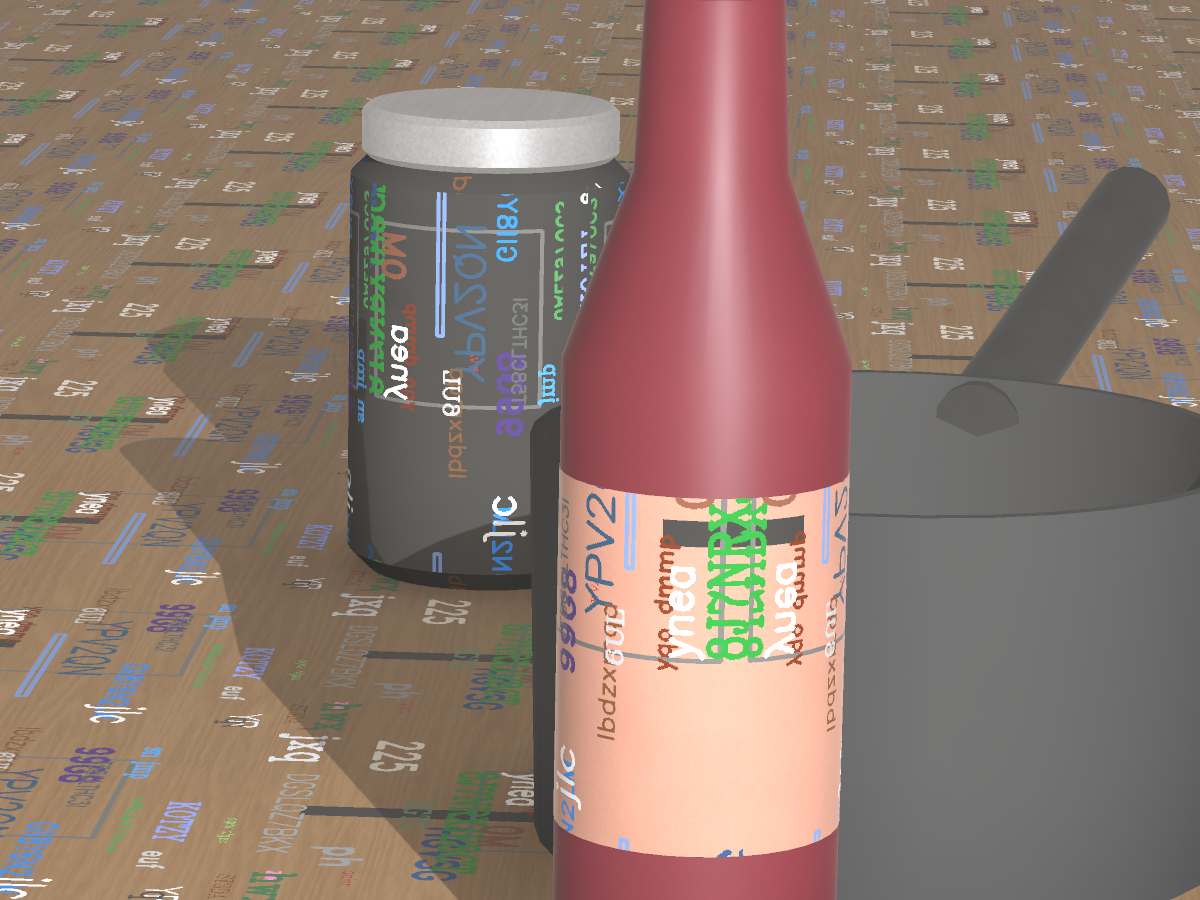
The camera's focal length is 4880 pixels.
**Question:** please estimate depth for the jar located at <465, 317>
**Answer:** 1.37 metres

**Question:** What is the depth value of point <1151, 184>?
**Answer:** 1.36 metres

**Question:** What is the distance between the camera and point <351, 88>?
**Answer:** 2.44 metres

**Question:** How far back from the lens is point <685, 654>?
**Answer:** 0.99 metres

